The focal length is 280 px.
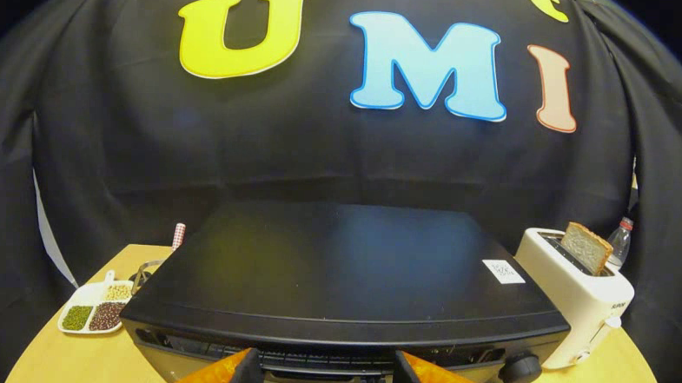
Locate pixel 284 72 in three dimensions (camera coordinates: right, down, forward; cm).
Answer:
(-10.5, -27.4, 49.5)

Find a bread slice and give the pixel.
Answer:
[585, 246]

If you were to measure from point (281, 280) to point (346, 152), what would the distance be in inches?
16.01

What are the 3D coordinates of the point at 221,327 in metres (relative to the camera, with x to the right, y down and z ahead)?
(-0.066, 0.082, 0.125)

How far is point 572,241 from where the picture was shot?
32.2 cm

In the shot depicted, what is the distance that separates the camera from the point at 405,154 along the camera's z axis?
0.555 metres

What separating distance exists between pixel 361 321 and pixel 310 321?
29 mm

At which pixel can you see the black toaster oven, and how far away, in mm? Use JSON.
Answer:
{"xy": [334, 274], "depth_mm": 187}

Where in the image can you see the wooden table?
(57,378)

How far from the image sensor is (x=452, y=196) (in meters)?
0.583

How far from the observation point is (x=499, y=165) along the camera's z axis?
1.867ft

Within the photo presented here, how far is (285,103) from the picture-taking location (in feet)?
1.683

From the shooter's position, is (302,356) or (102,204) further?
(102,204)

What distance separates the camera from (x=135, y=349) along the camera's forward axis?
232mm

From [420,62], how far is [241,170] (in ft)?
1.454

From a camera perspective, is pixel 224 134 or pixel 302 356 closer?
pixel 302 356

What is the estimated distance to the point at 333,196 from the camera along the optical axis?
1.870ft

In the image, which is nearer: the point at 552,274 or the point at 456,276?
the point at 456,276

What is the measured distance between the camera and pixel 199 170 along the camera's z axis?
531 millimetres

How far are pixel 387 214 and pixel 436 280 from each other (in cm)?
13.1
